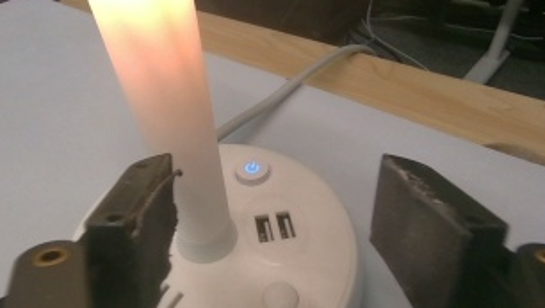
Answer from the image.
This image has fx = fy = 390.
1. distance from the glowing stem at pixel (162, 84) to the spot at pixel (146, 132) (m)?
0.017 m
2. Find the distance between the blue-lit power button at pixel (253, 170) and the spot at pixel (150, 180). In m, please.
0.099 m
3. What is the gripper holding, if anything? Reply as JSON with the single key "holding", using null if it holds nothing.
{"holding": null}
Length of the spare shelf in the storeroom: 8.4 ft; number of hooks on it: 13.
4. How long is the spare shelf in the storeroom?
8.4 ft
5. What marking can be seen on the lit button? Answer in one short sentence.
It has a power symbol on it.
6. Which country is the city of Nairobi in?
Kenya
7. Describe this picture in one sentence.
A lamp with a glowing upright stem and a round white base with two USB ports stands on a pale surface, with dark gripper jaws on either side.
